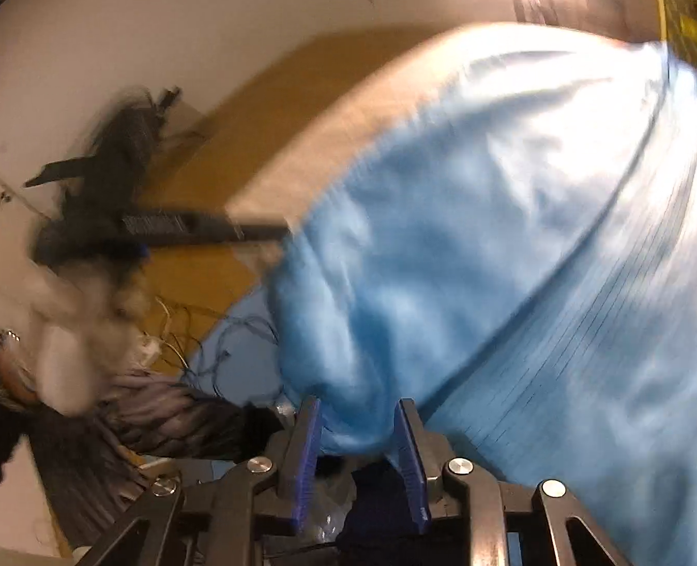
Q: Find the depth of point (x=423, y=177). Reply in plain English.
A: Approximately 9.7 in.
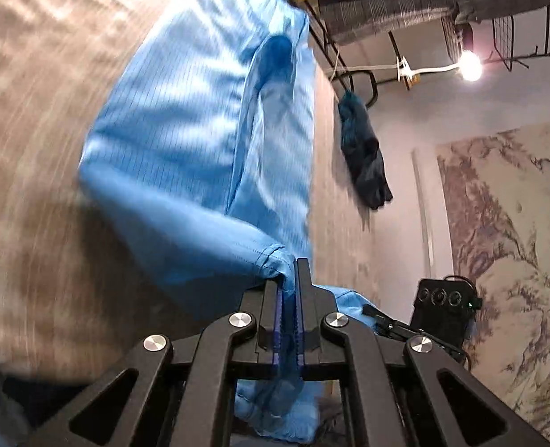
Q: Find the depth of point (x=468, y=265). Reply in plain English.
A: Approximately 41.1 in.
